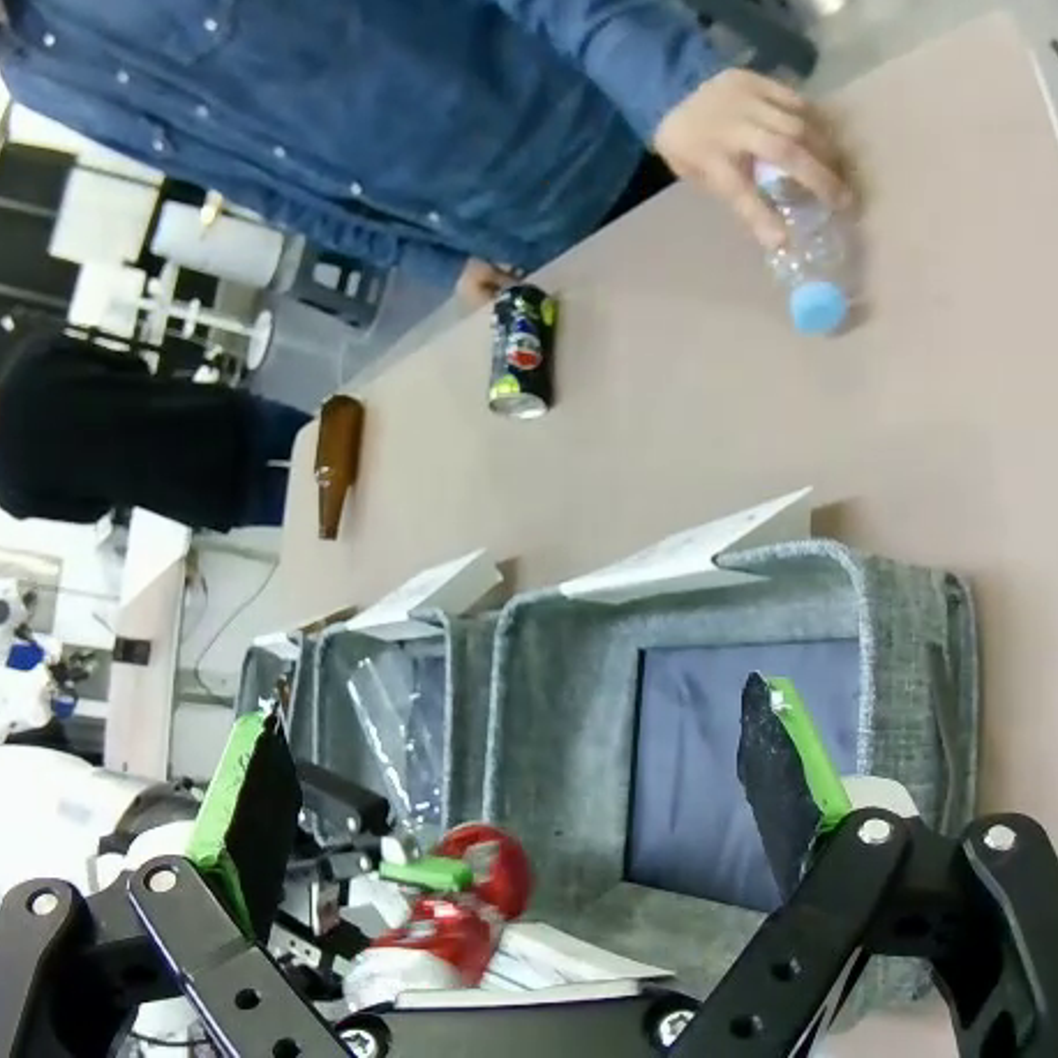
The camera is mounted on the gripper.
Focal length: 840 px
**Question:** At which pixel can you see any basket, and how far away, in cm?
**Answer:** column 897, row 645, 31.6 centimetres

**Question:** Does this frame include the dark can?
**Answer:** yes

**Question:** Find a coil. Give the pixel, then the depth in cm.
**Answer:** There isn't a coil in this view.

